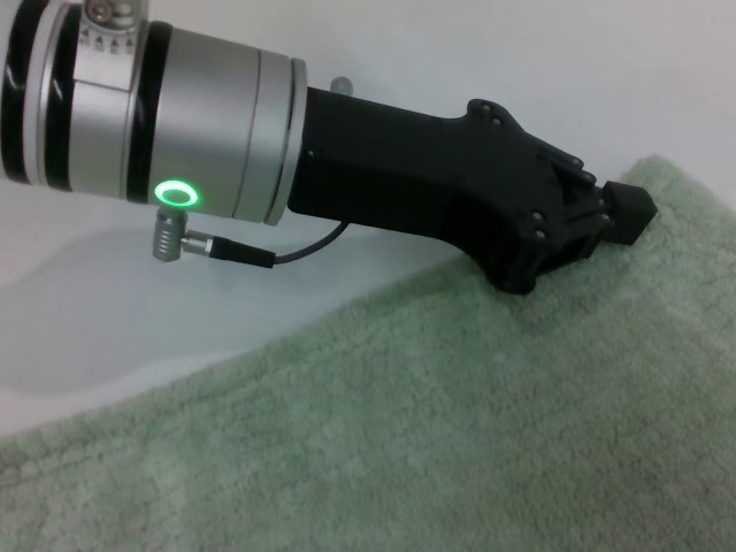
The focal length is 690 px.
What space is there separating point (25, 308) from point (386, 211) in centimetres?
18.2

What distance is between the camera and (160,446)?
0.810 ft

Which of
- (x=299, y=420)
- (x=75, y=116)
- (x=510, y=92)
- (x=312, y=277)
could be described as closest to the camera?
(x=75, y=116)

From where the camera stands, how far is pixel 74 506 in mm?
235

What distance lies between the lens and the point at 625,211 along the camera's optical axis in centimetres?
27.0

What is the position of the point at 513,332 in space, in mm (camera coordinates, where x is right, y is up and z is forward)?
(52, -21, 263)

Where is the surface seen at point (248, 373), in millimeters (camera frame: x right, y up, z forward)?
(-48, -36, 262)

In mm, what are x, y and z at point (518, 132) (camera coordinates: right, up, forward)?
(54, 55, 267)

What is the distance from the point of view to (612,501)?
218 mm

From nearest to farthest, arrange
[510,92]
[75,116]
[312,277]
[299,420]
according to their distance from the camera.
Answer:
1. [75,116]
2. [299,420]
3. [312,277]
4. [510,92]

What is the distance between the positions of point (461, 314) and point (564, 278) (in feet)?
0.143

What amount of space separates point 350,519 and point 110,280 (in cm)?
17.0

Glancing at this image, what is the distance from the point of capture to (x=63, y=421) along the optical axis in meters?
0.253

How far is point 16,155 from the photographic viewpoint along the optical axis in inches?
7.96

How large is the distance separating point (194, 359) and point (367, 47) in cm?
23.3

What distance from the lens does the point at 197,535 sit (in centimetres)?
22.4

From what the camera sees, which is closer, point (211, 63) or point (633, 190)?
point (211, 63)

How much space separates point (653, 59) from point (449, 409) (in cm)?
24.6

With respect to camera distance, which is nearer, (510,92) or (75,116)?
(75,116)

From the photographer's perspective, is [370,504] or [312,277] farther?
[312,277]

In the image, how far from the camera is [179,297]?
31.1 cm

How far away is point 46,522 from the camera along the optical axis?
232 mm

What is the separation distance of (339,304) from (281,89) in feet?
0.340
